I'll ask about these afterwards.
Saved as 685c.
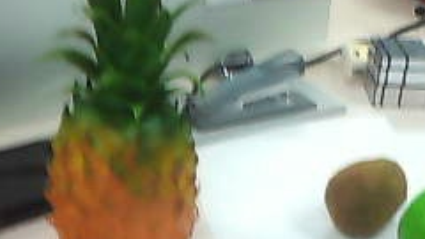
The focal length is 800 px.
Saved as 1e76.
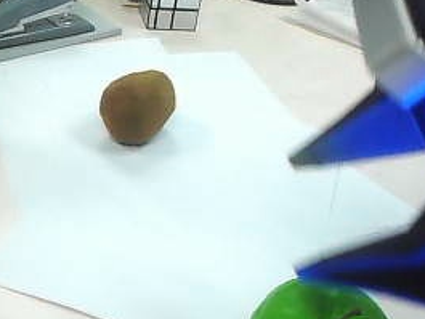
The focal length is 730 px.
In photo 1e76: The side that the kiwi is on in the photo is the left.
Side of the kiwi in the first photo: right.
